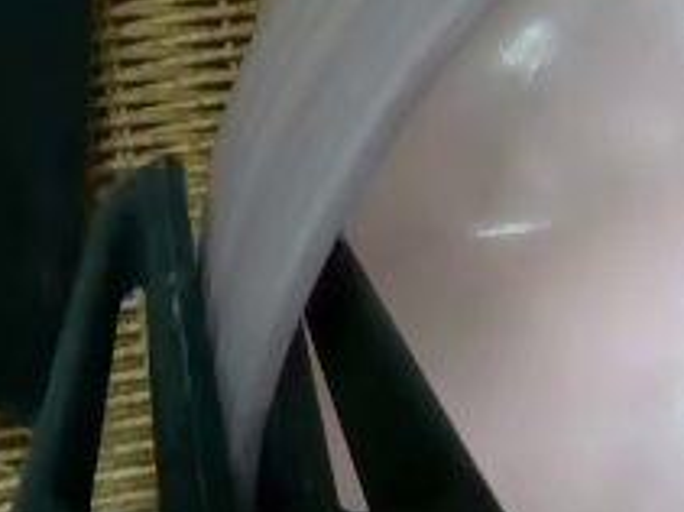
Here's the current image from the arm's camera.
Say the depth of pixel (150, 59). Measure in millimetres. 244 mm.
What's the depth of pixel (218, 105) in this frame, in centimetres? 24.8 cm.
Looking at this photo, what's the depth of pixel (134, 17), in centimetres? 24.3 cm.
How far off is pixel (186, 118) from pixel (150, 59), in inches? 0.6 in.
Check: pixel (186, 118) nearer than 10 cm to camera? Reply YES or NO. NO.
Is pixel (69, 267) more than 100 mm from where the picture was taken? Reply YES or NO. YES.
